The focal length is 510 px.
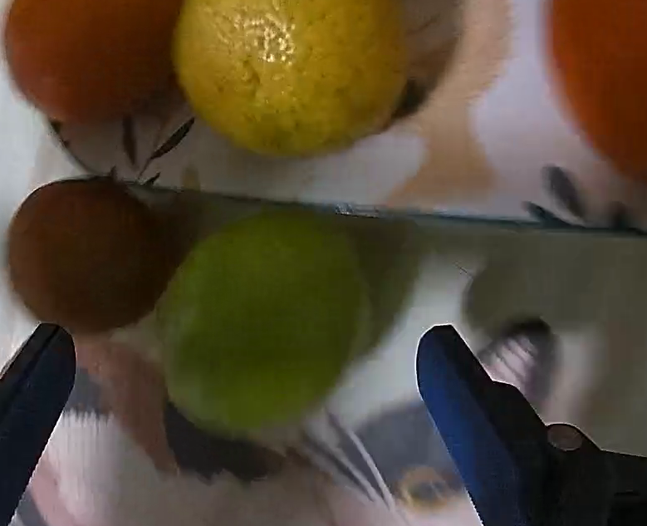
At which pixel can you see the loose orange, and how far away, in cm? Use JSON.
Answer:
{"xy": [90, 253], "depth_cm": 14.3}

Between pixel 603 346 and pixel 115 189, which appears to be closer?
pixel 603 346

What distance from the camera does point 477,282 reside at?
0.470ft

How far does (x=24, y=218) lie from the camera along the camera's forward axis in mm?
143

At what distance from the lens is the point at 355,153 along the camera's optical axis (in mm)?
139

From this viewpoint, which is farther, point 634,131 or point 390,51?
point 390,51

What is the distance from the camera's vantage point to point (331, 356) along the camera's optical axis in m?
0.123

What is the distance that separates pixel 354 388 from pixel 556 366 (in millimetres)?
62

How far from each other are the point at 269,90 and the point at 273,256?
1.63 inches

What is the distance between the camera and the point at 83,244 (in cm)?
14.3

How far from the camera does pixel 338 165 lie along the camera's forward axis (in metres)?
0.139

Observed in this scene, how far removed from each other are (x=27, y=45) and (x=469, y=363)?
0.139 m

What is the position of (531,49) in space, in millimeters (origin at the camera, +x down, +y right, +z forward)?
(-55, 59, 124)

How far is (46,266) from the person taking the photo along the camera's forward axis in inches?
5.51

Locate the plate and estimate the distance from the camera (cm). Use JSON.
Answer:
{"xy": [497, 170], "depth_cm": 12.6}

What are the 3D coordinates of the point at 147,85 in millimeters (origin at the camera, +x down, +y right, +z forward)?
(-51, -50, 135)

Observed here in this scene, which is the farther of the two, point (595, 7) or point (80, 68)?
point (80, 68)

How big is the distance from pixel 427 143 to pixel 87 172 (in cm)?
10.9

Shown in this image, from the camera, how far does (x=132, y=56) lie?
0.125 metres

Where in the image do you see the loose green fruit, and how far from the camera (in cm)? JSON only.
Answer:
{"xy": [265, 319], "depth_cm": 11.9}
